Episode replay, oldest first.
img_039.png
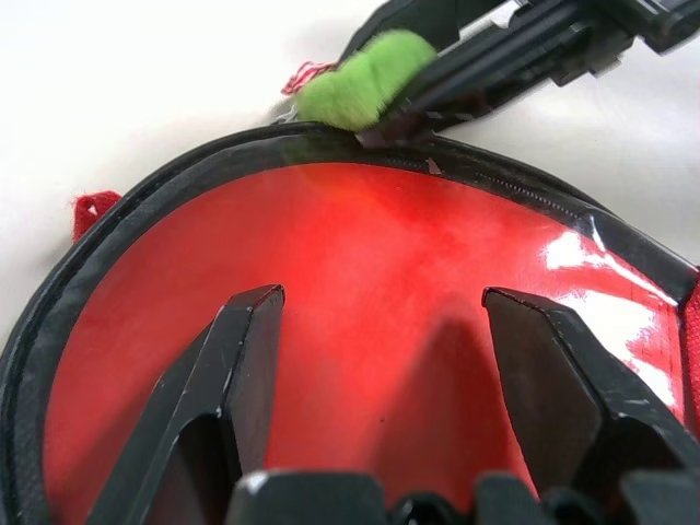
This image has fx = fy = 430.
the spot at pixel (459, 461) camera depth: 9.3 centimeters.
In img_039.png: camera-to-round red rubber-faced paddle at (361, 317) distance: 11.5 centimeters.
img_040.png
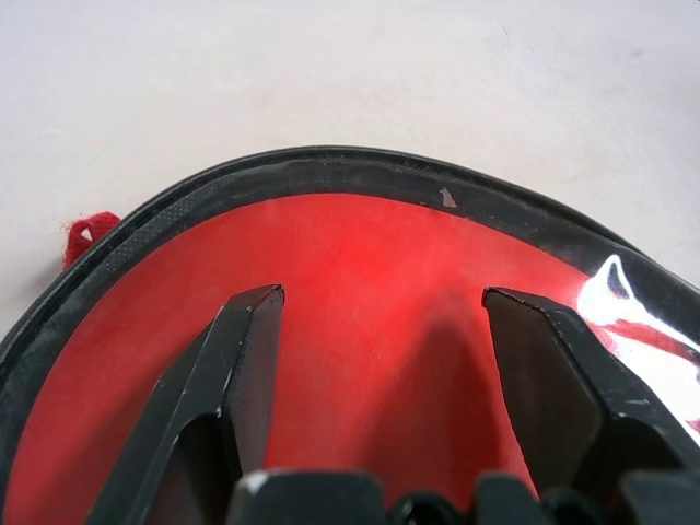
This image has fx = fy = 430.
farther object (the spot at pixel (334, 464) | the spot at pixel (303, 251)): The spot at pixel (303, 251).
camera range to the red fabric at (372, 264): 12.5 centimeters.
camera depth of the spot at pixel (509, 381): 9.0 centimeters.
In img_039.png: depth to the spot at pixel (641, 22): 9.6 centimeters.
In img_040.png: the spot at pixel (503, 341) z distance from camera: 9.8 centimeters.
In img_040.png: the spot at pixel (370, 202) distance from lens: 13.1 centimeters.
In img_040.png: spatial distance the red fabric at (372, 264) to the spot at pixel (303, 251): 2.0 centimeters.
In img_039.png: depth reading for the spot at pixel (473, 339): 11.5 centimeters.
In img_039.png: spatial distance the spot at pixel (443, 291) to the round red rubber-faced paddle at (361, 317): 2.5 centimeters.
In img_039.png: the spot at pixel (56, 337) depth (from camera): 9.5 centimeters.
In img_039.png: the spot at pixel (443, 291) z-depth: 12.2 centimeters.
